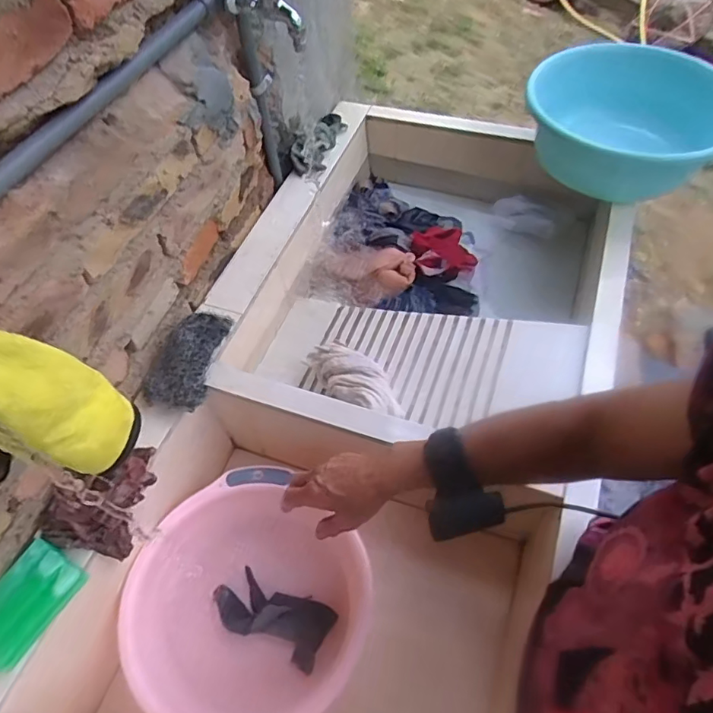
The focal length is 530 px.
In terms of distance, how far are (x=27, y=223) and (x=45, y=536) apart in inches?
13.27

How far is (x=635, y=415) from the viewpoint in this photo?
1.407 ft

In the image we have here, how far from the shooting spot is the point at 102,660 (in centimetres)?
66.7

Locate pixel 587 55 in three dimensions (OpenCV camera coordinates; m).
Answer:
(0.456, -0.592, 1.046)

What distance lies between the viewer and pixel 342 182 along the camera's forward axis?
4.111 ft

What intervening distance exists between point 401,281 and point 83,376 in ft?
1.966

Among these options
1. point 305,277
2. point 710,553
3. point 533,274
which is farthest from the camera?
point 533,274

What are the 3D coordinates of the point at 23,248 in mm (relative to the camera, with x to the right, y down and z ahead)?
(-303, -98, 483)

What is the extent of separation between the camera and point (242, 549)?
73.2 cm

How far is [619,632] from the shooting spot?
304 mm

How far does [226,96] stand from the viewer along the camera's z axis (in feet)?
2.432

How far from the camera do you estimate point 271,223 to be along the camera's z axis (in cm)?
89.4

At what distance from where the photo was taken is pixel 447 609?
0.697m

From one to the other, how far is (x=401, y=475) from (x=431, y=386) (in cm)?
26.0

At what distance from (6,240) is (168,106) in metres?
0.279

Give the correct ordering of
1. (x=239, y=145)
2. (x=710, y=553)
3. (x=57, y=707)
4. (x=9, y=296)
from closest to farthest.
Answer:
(x=710, y=553)
(x=9, y=296)
(x=57, y=707)
(x=239, y=145)

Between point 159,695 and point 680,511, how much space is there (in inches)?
21.99

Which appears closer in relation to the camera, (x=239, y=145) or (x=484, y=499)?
(x=484, y=499)

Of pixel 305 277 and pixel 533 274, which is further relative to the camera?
pixel 533 274

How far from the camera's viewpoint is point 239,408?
0.735m

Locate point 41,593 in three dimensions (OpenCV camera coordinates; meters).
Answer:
(-0.320, 0.241, 0.540)

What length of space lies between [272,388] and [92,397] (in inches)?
11.03

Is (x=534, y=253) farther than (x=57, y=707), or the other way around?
(x=534, y=253)
